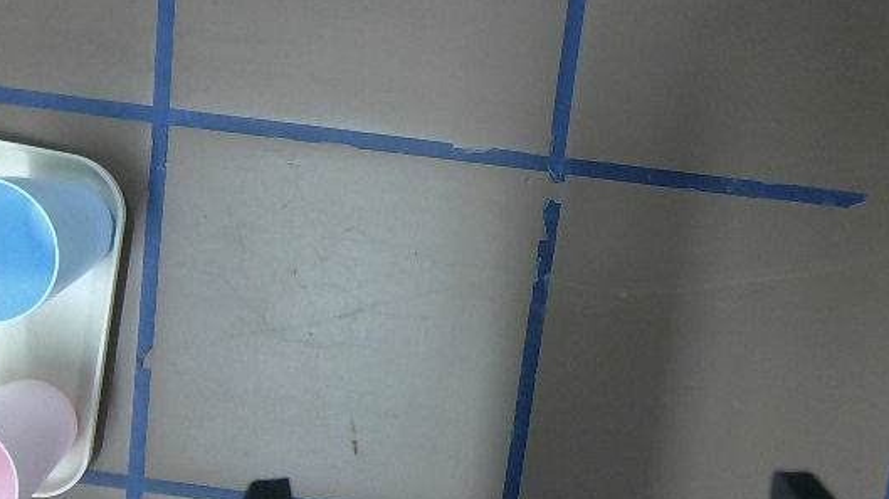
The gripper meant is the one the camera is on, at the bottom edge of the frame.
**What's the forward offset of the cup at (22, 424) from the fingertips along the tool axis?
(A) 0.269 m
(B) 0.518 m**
A

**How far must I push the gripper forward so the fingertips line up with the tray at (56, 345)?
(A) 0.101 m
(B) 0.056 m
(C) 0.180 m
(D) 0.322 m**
D

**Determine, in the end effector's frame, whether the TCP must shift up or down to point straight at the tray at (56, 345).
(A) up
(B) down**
B

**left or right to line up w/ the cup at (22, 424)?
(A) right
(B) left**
B

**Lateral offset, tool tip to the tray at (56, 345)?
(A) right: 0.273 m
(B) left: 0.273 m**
B

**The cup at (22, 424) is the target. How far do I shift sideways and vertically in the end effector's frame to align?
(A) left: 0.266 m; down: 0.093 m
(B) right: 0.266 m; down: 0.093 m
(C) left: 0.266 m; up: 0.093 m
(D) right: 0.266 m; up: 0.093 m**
A

